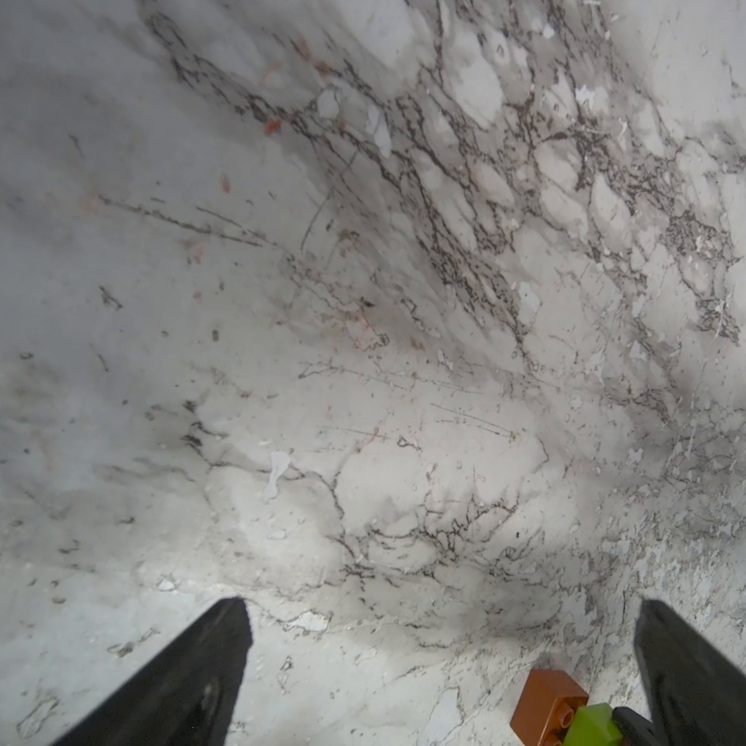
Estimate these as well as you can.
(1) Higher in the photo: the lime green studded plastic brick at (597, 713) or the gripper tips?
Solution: the gripper tips
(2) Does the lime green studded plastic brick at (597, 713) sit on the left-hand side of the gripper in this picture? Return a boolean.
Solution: false
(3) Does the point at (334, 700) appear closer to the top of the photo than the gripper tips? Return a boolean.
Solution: false
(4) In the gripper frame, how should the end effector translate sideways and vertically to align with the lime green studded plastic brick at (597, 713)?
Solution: right 8.4 cm, down 15.3 cm
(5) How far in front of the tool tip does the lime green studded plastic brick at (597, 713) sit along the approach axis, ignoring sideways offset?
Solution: around 5.8 cm
